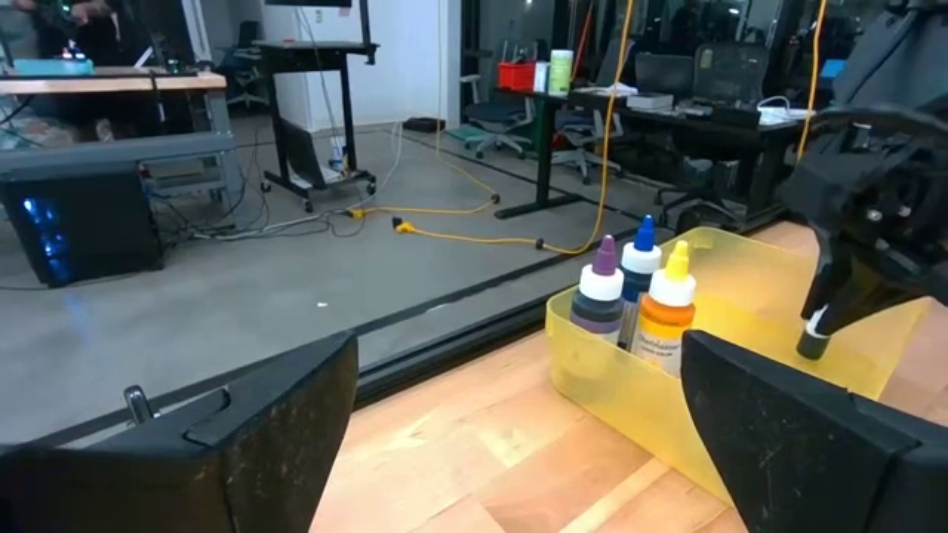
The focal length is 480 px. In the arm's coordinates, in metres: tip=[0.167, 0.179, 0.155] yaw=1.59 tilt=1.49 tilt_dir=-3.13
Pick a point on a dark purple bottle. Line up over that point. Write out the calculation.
Dark purple bottle: at (600, 301)
Where the gripper would land: below the picture
Offset right in the picture ≈ 0.073 m
Offset up in the picture ≈ 0.184 m
Picture right, in the arm's axes = (cos(yaw), sin(yaw)) = (cos(1.59), sin(1.59)) = (-0.019, 1.000)
Picture up, in the arm's axes = (-sin(yaw), cos(yaw)) = (-1.000, -0.019)
Move = offset right * picture right + offset up * picture up = 0.073 * (-0.019, 1.000) + 0.184 * (-1.000, -0.019) = (-0.185, 0.070) m
New position = tip + move = (0.167, 0.179) + (-0.185, 0.070) = (-0.018, 0.249) m
Distance to move = sqrt((-0.185)^2 + 0.070^2) = 0.198 m
Lined up to begin with (within 0.02 m)? 0.198 >= 0.02, so no
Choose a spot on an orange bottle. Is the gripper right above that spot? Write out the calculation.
Orange bottle: at (667, 317)
Where the gripper would land: below the picture
Offset right in the picture ≈ 0.112 m
Offset up in the picture ≈ 0.171 m
Picture right, in the arm's axes = (cos(yaw), sin(yaw)) = (cos(1.59), sin(1.59)) = (-0.019, 1.000)
Picture up, in the arm's axes = (-sin(yaw), cos(yaw)) = (-1.000, -0.019)
Move = offset right * picture right + offset up * picture up = 0.112 * (-0.019, 1.000) + 0.171 * (-1.000, -0.019) = (-0.173, 0.109) m
New position = tip + move = (0.167, 0.179) + (-0.173, 0.109) = (-0.006, 0.288) m
Distance to move = sqrt((-0.173)^2 + 0.109^2) = 0.204 m
Lined up (within 0.02 m)? 0.204 >= 0.02, so no
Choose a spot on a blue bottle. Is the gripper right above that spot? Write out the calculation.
Blue bottle: at (640, 270)
Where the gripper would land: below the picture
Offset right in the picture ≈ 0.110 m
Offset up in the picture ≈ 0.224 m
Picture right, in the arm's axes = (cos(yaw), sin(yaw)) = (cos(1.59), sin(1.59)) = (-0.019, 1.000)
Picture up, in the arm's axes = (-sin(yaw), cos(yaw)) = (-1.000, -0.019)
Move = offset right * picture right + offset up * picture up = 0.110 * (-0.019, 1.000) + 0.224 * (-1.000, -0.019) = (-0.226, 0.106) m
New position = tip + move = (0.167, 0.179) + (-0.226, 0.106) = (-0.059, 0.285) m
Distance to move = sqrt((-0.226)^2 + 0.106^2) = 0.250 m
Lined up (within 0.02 m)? 0.250 >= 0.02, so no
